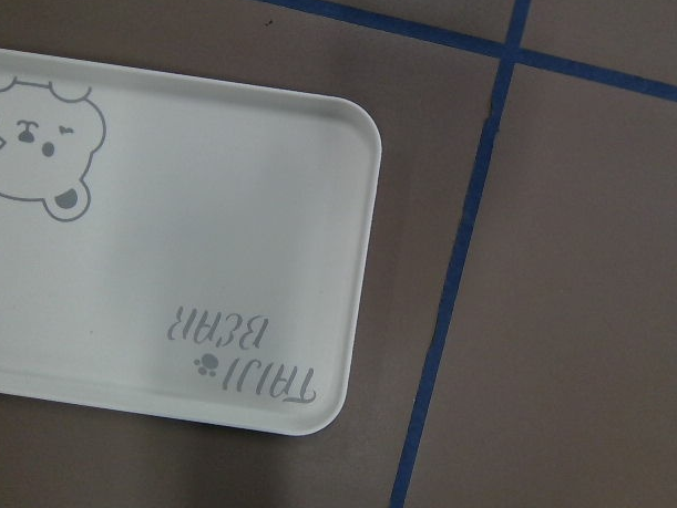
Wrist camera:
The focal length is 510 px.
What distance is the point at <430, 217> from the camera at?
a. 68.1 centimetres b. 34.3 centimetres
b. 34.3 centimetres
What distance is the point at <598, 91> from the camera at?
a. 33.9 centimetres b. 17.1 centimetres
a. 33.9 centimetres
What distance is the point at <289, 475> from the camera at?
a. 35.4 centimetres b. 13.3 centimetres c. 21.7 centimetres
a. 35.4 centimetres
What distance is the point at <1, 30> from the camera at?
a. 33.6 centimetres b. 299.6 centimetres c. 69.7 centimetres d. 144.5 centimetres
a. 33.6 centimetres
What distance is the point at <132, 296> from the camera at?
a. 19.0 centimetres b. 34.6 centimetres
b. 34.6 centimetres
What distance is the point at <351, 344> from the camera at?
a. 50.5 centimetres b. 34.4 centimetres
b. 34.4 centimetres
